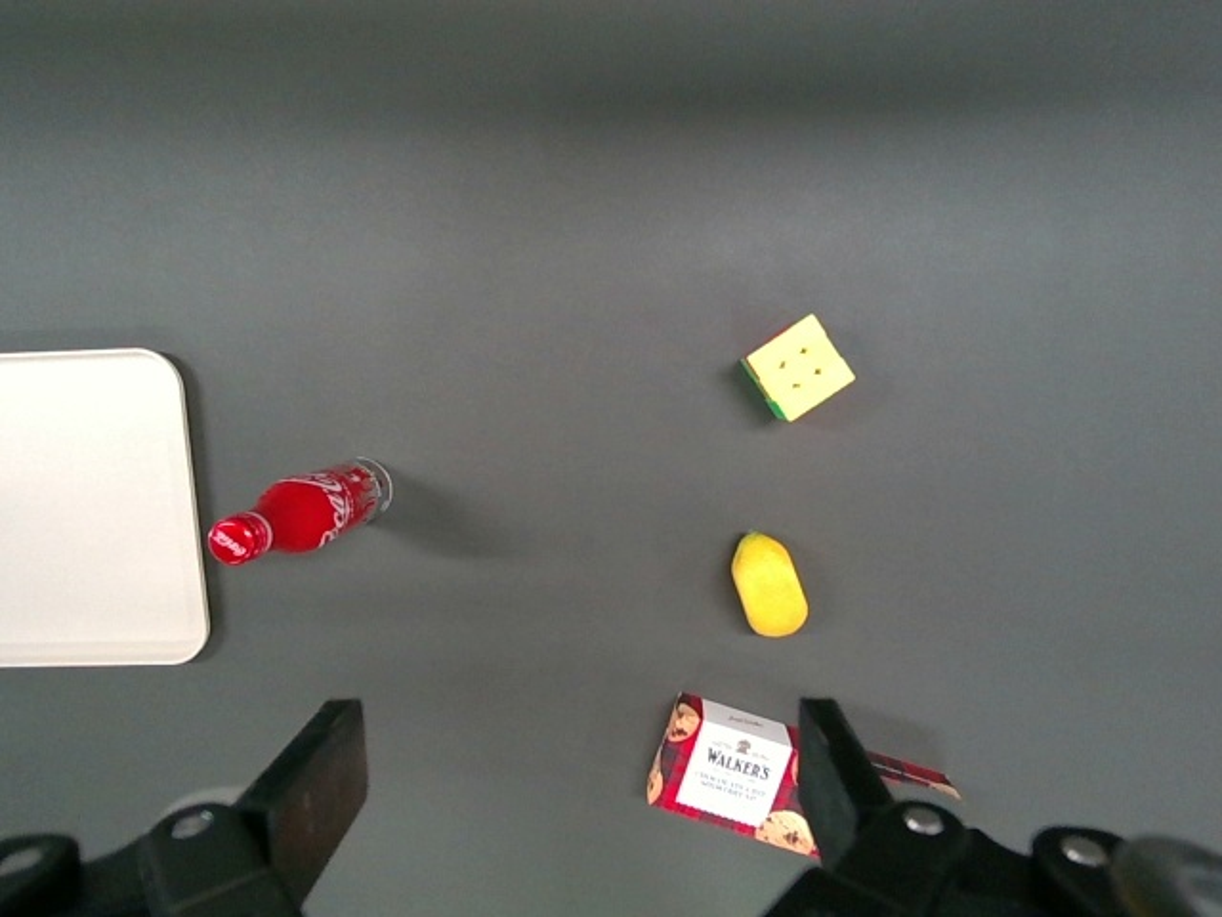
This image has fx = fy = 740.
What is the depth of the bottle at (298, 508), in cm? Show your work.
Actual size ≈ 5.0 cm
Edges: (291, 479), (310, 551)
Size in pixels = √((310 - 291)² + (551 - 479)²) = 74 px
Depth = focal length · actual size / size in pixels = 740 · 5.0 / 74 = 50.0 cm
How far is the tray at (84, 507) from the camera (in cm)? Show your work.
Actual size ≈ 26.8 cm
Edges: (100, 350), (105, 666)
Size in pixels = √((105 - 100)² + (666 - 350)²) = 316 px
Depth = focal length · actual size / size in pixels = 740 · 26.8 / 316 = 62.8 cm
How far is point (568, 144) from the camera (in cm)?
56.9
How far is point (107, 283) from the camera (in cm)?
59.2
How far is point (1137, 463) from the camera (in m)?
0.58
